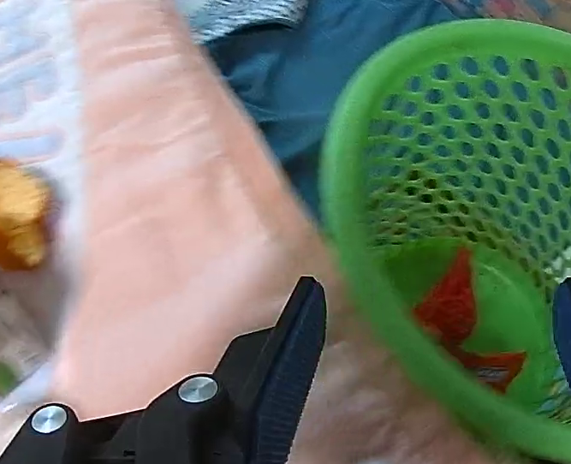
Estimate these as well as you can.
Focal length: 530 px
the spot at pixel x=276, y=214 camera range = 236 mm
proximity winner the spot at pixel x=74, y=339 vs the spot at pixel x=481, y=196 = the spot at pixel x=74, y=339
camera-to-spot at pixel x=249, y=349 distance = 97 mm
depth of the spot at pixel x=157, y=220 = 235 mm
nearer of the spot at pixel x=353, y=442 and the spot at pixel x=17, y=117 = the spot at pixel x=353, y=442
